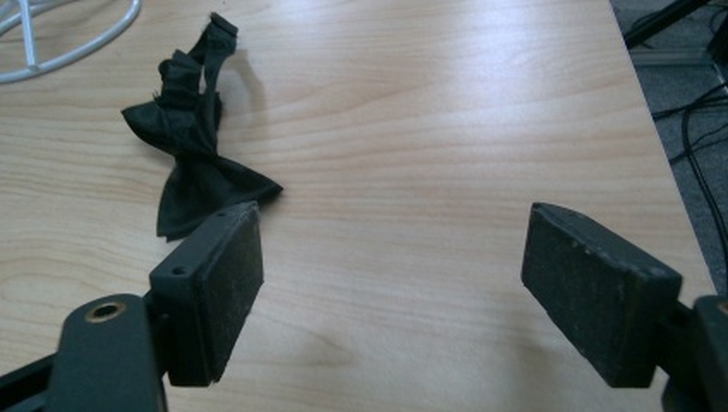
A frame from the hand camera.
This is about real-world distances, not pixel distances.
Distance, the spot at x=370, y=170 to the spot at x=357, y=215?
Best guess: 2.3cm.
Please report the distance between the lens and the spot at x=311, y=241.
About 14.3cm from the camera.
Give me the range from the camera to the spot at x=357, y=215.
It's roughly 14.7cm from the lens.
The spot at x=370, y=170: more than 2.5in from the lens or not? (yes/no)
yes
